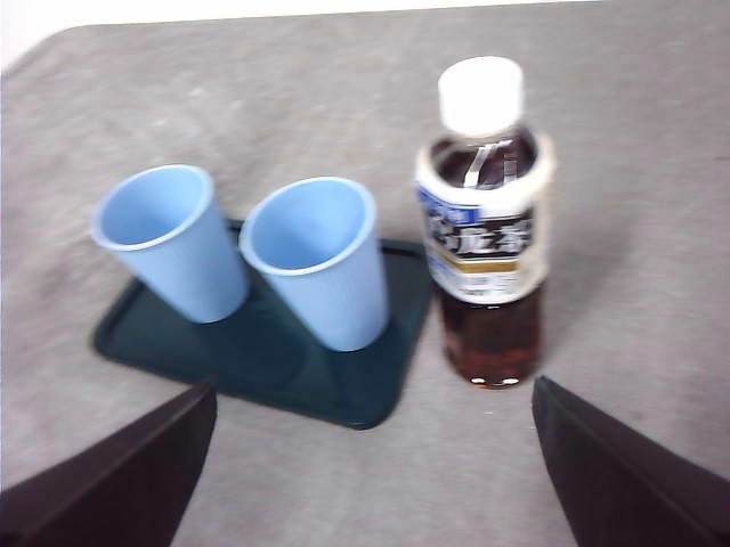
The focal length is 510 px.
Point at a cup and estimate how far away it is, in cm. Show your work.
Pixel: (157, 221)
Endpoints: (122, 182), (247, 290)
Span in the image = √((247 - 122)² + (290 - 182)²) = 165 px
True span ≈ 12.3 cm
Distance = focal length · true span / span in the image = 510 · 12.3 / 165 = 38.0 cm
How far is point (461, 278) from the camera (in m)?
0.257
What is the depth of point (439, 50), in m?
0.629
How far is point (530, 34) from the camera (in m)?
0.612
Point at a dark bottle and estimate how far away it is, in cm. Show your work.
Pixel: (485, 176)
Endpoints: (426, 218), (547, 226)
Span in the image = √((547 - 426)² + (226 - 218)²) = 121 px
True span ≈ 5.5 cm
Distance = focal length · true span / span in the image = 510 · 5.5 / 121 = 23.2 cm
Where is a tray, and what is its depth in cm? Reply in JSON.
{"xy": [257, 353], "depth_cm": 39.1}
